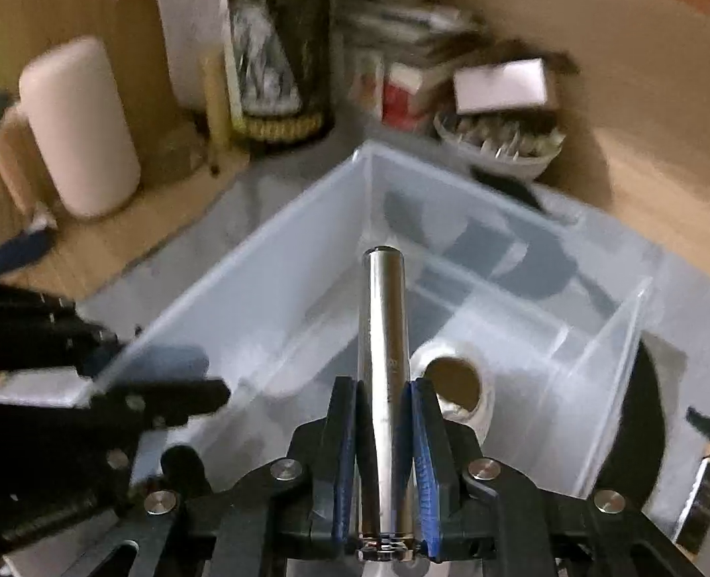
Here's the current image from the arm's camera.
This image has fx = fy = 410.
Which of these two is further from the camera: the point at (x=395, y=452), the point at (x=573, y=39)? Reply in plain English.
Answer: Between the point at (x=395, y=452) and the point at (x=573, y=39), the object deeper in the scene is the point at (x=573, y=39).
For the point at (x=81, y=509) and the point at (x=146, y=157), whose distance to the camera is larger? Reply in plain English.
Answer: As for the point at (x=81, y=509) and the point at (x=146, y=157), the farther away is the point at (x=146, y=157).
Where along the depth axis is the point at (x=570, y=442), counting from the camera? Reply in plain English.
Answer: The point at (x=570, y=442) has a depth from the camera of 18.2 cm.
For the log: distance between the point at (x=573, y=39) and the point at (x=536, y=436)? Reply in plain English.
Answer: The straight-line distance between the point at (x=573, y=39) and the point at (x=536, y=436) is 31.1 cm.
Looking at this photo, would you say the point at (x=536, y=436) is nearer to the camera than the point at (x=88, y=254)? (yes/no)
Answer: Yes.
From the point at (x=146, y=157), how far is the point at (x=88, y=254)? Reply in plain English.
Answer: Between the point at (x=146, y=157) and the point at (x=88, y=254), the distance is 14.2 cm.
